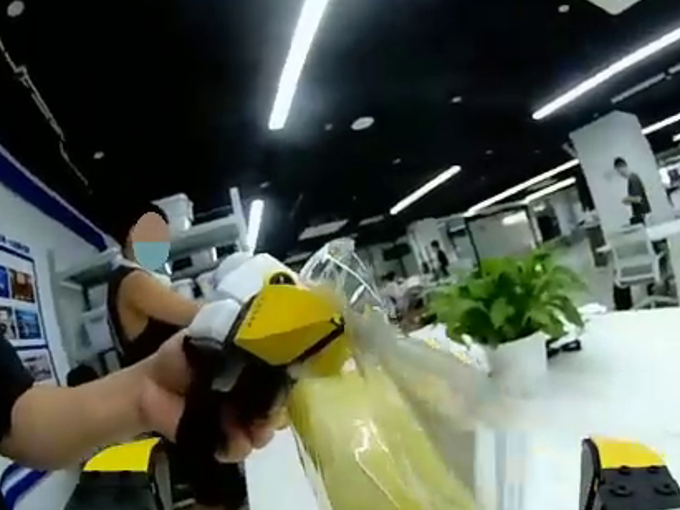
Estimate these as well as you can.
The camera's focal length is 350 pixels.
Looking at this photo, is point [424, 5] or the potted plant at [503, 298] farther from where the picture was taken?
Point [424, 5] is more distant.

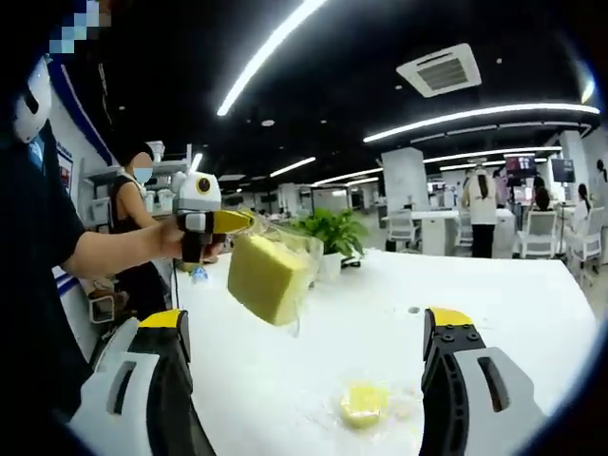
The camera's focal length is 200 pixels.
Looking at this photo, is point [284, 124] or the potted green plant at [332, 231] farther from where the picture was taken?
Point [284, 124] is more distant.

